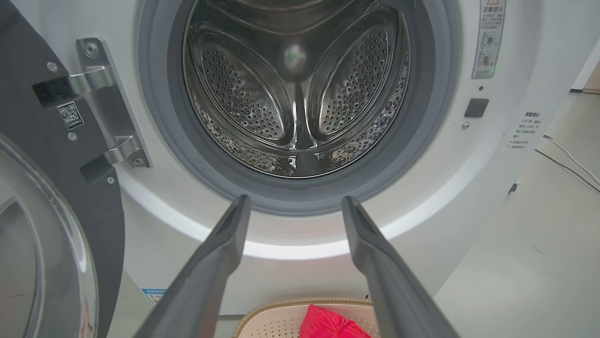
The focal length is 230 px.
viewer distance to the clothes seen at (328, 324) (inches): 14.2
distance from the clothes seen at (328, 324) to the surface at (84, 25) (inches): 18.4
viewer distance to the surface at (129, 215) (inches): 11.7
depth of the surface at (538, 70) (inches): 8.3
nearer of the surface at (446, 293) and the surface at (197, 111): surface at (197, 111)
